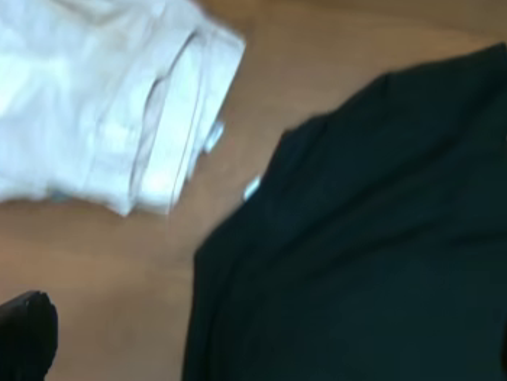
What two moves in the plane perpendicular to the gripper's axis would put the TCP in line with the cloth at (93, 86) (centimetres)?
19.7 to the left, 8.0 down
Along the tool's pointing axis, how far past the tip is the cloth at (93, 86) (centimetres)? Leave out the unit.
39.6
